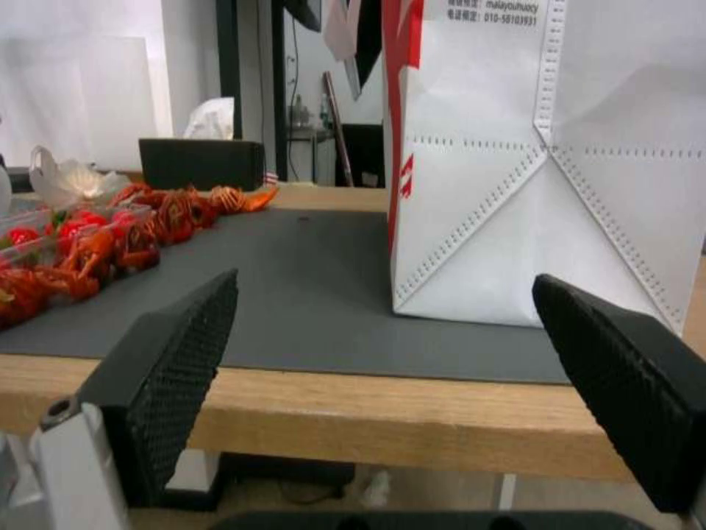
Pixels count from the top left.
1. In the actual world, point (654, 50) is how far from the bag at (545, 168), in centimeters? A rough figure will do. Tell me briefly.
Roughly 8 centimeters in a straight line.
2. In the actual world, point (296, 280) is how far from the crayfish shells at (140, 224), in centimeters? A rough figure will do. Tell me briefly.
Roughly 18 centimeters in a straight line.
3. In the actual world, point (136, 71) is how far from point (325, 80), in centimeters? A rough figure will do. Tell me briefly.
Roughly 201 centimeters in a straight line.
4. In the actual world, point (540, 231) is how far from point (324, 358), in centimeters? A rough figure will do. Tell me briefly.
Roughly 16 centimeters in a straight line.
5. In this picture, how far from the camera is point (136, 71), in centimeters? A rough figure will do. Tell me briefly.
Its depth is about 76 centimeters.
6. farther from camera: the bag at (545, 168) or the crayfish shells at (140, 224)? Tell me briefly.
The farther one is the crayfish shells.
